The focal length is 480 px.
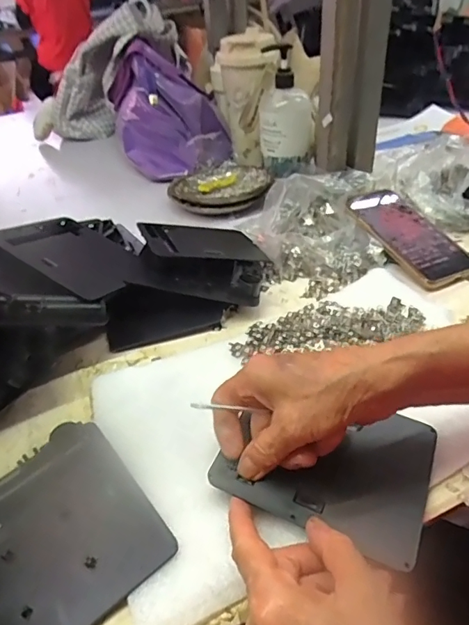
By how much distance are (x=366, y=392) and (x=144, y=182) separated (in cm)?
59.3

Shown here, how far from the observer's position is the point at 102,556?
29.2cm

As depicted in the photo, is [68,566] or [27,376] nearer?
[68,566]

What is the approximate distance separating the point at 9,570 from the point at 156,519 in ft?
0.313

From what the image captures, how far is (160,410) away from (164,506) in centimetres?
8.5

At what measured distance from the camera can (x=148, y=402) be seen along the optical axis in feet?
1.272

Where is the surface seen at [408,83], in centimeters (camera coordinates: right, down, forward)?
(35.2, -46.5, 96.4)

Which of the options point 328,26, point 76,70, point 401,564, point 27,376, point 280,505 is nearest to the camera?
point 401,564

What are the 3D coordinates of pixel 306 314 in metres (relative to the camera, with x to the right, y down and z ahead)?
(0.069, 0.002, 0.458)

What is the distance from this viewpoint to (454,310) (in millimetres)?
458

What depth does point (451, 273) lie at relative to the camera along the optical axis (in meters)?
0.493

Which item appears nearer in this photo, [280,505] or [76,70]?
[280,505]

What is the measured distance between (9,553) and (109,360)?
180mm

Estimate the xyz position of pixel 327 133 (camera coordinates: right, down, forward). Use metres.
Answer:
(0.117, -0.226, 0.600)

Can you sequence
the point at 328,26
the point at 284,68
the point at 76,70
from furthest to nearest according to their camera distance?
the point at 76,70 → the point at 284,68 → the point at 328,26

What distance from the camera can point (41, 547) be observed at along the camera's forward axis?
0.302 metres

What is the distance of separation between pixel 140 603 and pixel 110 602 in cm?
1.8

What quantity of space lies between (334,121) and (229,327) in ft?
1.006

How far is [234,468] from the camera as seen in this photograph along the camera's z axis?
1.039 feet

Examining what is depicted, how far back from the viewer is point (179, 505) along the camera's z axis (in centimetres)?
31.3

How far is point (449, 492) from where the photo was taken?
0.314 meters

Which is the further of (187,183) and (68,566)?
(187,183)

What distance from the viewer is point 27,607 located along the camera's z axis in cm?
27.7
